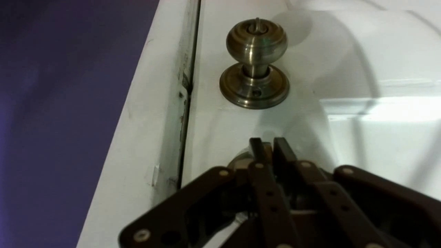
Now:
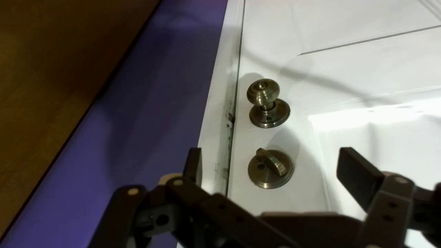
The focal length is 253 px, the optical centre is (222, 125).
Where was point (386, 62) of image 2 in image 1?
[412, 40]
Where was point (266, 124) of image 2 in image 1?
[250, 102]
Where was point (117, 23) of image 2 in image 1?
out of view
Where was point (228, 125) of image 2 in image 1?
[182, 95]
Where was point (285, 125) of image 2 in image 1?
[282, 108]
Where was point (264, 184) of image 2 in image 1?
hidden
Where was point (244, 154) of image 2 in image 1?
[209, 154]
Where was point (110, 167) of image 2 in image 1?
out of view
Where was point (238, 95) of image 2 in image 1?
[199, 48]
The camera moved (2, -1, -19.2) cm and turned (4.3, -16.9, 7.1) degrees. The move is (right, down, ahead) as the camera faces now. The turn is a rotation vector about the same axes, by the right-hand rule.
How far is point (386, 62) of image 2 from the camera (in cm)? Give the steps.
Same point in image 1: (412, 40)
Lens distortion: small
With the camera's turn undone = (412, 40) rotated by (-4.3, 16.9, -7.1) degrees = (540, 1)
Disparity in x = 540 − 386 = 154 px
Pixels from centre = 540 − 222 = 318 px
Depth = (focal length × move right − pixels from centre × move ahead) ÷ disparity = (253 × 2 − 318 × (-19.2)) ÷ 154 = (506 − (-6105.6)) ÷ 154 = 6611.6 ÷ 154 = 42.9 cm
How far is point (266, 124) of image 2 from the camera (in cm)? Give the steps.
Same point in image 1: (250, 102)
Lens distortion: small
With the camera's turn undone = (250, 102) rotated by (-4.3, 16.9, -7.1) degrees = (328, 112)
Disparity in x = 328 − 266 = 62 px
Pixels from centre = 328 − 222 = 106 px
Depth = (focal length × move right − pixels from centre × move ahead) ÷ disparity = (253 × 2 − 106 × (-19.2)) ÷ 62 = (506 − (-2035.2)) ÷ 62 = 2541.2 ÷ 62 = 41.0 cm
